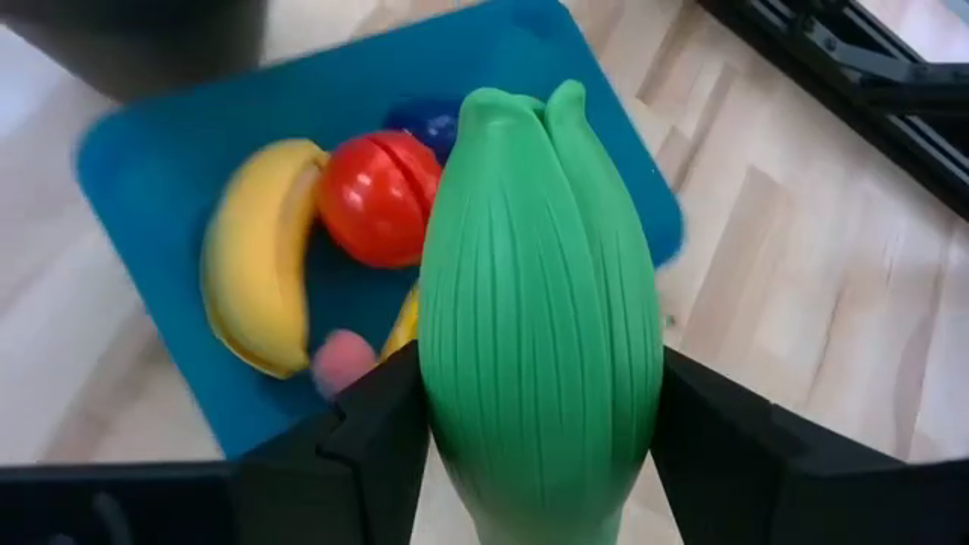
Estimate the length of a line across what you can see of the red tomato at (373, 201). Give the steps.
Physical size ≈ 5.3 cm
Endpoints: (358, 262), (391, 131)
Apparent size = √((391 − 358)² + (262 − 131)²) = 135 px
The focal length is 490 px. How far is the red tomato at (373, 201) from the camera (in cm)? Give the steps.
Depth = focal length × physical size ÷ apparent size = 490 × 5.3 ÷ 135 = 19.2 cm
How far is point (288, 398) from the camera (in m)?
0.201
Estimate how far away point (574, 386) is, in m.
0.078
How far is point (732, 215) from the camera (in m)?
0.305
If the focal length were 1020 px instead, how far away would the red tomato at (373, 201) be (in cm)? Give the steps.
Depth = focal length × physical size ÷ apparent size = 1020 × 5.3 ÷ 135 = 40.0 cm
